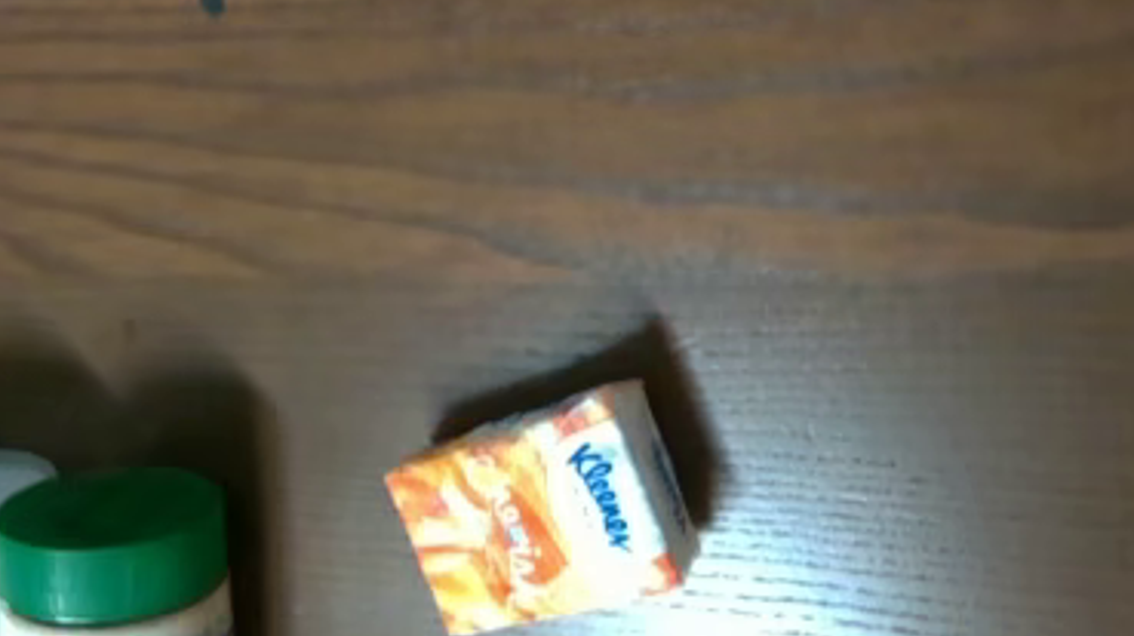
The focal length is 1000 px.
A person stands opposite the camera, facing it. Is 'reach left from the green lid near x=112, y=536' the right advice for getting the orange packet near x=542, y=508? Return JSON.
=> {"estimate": "yes"}
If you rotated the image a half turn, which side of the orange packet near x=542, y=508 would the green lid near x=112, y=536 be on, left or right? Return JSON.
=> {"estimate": "right"}
